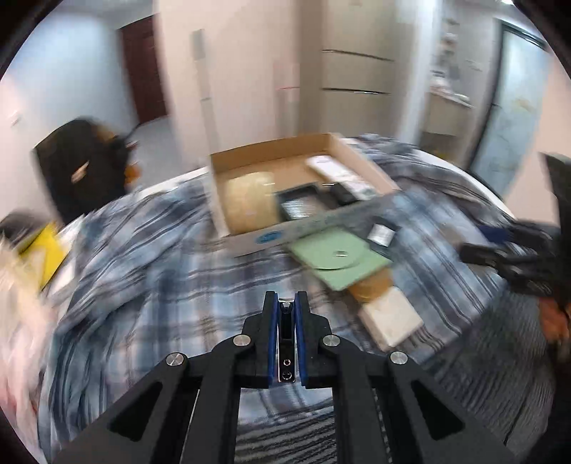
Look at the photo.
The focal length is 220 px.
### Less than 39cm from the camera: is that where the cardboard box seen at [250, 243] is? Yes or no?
yes

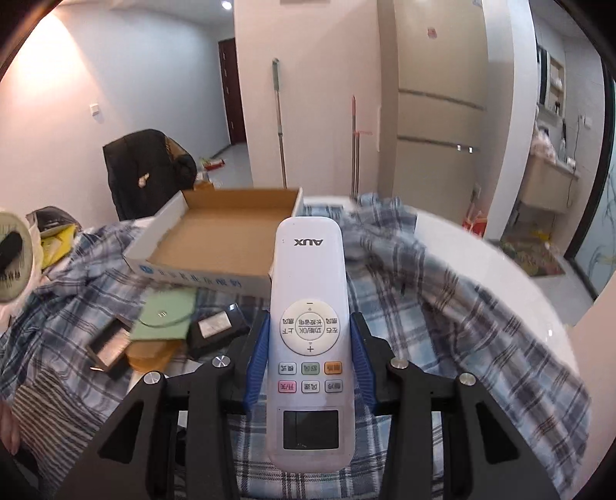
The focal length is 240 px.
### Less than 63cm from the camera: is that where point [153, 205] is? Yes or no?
no

